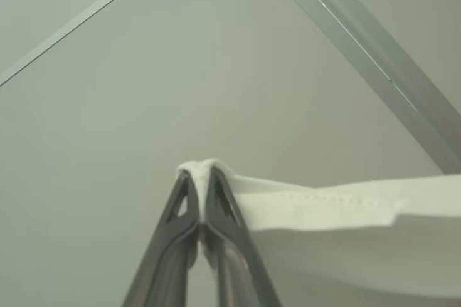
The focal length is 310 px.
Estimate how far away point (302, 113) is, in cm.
48.5
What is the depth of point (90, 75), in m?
0.541
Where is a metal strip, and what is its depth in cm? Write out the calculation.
Position in the image: (379, 71)
Opposite edges: (358, 73), (395, 41)
Span in pixels = sqrt((395 - 358)**2 + (73 - 41)**2) = 49 px
Actual span ~ 7.8 cm
Distance = focal length * actual span / span in pixels = 310 * 7.8 / 49 = 49.3 cm
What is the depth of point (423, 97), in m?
0.461
